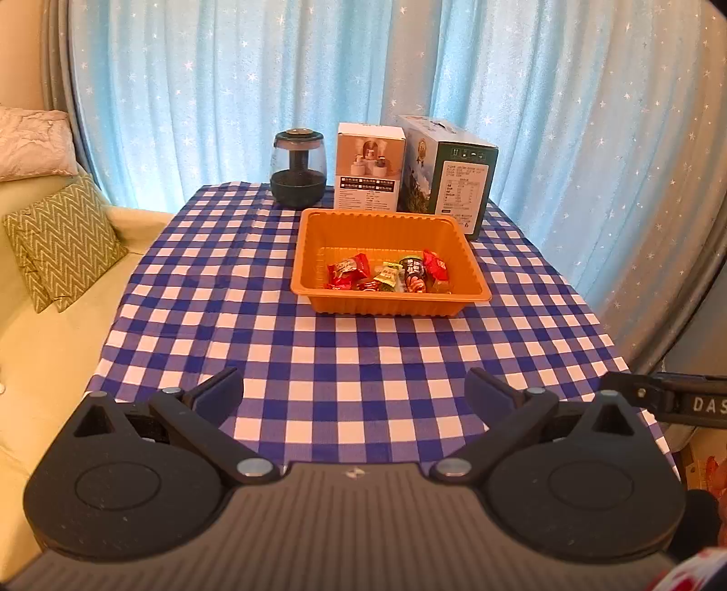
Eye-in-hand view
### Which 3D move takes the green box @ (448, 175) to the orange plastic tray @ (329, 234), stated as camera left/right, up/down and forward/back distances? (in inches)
8.5 left; 4.4 down; 0.4 forward

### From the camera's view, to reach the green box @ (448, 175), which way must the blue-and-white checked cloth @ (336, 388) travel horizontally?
right

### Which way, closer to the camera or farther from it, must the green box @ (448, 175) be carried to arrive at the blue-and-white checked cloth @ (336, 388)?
closer

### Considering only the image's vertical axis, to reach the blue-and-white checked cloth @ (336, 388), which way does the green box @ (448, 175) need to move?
down

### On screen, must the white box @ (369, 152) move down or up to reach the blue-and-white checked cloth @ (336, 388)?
down

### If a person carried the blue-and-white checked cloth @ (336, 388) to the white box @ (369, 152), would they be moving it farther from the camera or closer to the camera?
farther

